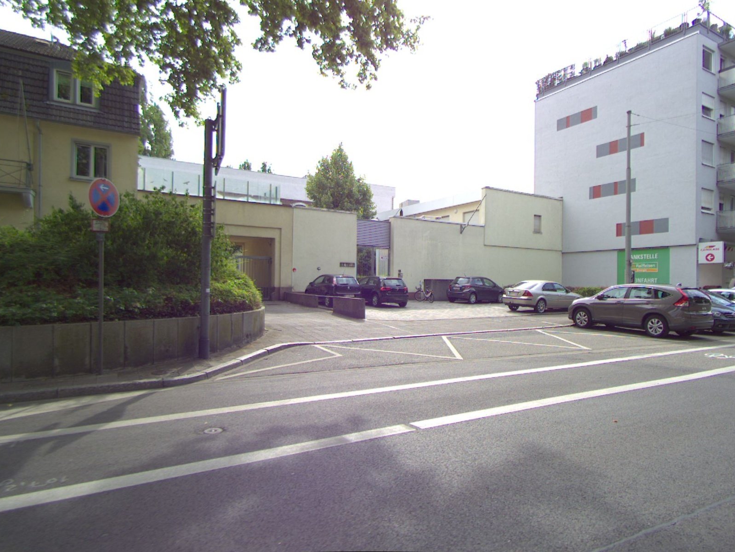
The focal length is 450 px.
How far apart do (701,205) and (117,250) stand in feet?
106

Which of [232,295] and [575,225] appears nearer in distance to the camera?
[232,295]

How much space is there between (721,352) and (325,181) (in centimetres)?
3165

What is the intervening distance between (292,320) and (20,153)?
13607 millimetres

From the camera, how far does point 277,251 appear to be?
79.4 feet

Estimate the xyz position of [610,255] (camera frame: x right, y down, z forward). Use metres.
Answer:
(17.12, -1.37, 31.74)

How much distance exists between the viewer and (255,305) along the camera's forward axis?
36.8 feet

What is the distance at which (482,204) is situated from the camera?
1228 inches

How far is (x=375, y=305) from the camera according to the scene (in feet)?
66.5

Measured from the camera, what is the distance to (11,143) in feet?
59.6

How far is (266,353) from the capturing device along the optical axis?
31.0 ft

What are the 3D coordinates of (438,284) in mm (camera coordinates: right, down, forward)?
(4272, 482, 27025)

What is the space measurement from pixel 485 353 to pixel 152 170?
162 feet

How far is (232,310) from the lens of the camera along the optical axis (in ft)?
33.2

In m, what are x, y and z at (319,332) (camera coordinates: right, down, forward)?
(-1.32, 1.52, 12.60)

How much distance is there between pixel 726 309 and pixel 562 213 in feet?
69.5

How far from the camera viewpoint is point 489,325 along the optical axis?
49.9 ft

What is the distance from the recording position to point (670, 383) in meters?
6.81

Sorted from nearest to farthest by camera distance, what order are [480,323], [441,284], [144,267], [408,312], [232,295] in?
[144,267]
[232,295]
[480,323]
[408,312]
[441,284]

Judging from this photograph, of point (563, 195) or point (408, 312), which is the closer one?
point (408, 312)

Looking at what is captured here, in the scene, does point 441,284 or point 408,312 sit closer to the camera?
point 408,312

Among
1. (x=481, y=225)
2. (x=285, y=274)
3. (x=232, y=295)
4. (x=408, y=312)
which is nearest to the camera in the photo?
(x=232, y=295)

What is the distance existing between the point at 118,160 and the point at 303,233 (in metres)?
9.27
